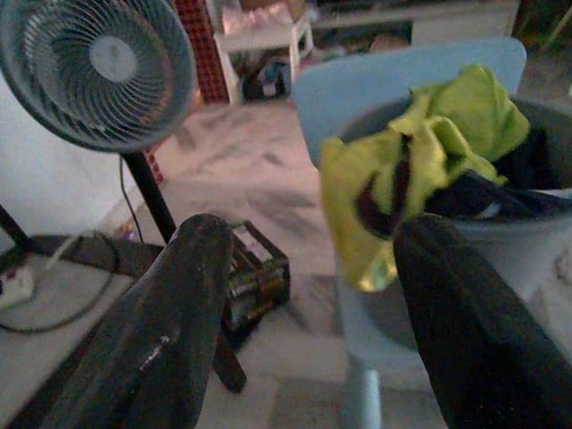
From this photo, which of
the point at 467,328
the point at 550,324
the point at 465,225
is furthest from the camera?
the point at 550,324

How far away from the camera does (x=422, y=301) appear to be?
84mm

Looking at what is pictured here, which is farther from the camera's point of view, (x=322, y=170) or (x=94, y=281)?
(x=94, y=281)

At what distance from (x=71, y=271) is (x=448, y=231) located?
2.236ft

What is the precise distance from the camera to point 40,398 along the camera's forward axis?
44.5 cm

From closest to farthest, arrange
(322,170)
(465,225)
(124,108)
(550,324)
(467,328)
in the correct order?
(467,328)
(465,225)
(322,170)
(124,108)
(550,324)

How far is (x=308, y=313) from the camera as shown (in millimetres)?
967

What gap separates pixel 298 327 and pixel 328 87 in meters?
0.612

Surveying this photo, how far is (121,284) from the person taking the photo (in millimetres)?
572

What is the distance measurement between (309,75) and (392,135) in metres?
0.206

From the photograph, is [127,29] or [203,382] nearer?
[203,382]

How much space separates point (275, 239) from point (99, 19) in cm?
80.1

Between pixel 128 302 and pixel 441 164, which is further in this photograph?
pixel 441 164

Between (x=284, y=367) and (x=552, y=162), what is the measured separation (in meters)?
0.689

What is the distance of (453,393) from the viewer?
0.234 ft

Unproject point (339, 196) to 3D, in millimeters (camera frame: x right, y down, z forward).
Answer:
(53, -20, 390)

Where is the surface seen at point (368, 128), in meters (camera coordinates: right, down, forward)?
(0.121, -0.132, 0.554)

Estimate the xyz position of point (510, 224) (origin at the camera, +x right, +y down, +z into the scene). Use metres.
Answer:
(0.187, 0.008, 0.306)

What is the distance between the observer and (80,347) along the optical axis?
49.5cm

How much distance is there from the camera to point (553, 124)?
1.512 feet

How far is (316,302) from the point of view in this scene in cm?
98.9

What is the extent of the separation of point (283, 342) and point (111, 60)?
2.344 ft

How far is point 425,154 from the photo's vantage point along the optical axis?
1.195 feet
